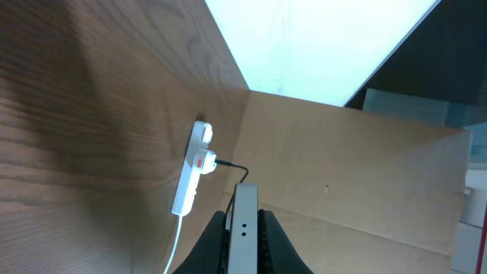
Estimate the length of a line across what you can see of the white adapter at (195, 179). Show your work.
Actual span ≈ 20.5 cm
Edges: (187, 213), (209, 124)
Apparent span = √((209 - 187)² + (213 - 124)²) = 92 px
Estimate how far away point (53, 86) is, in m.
0.215
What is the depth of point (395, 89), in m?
0.850
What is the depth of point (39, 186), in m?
0.225
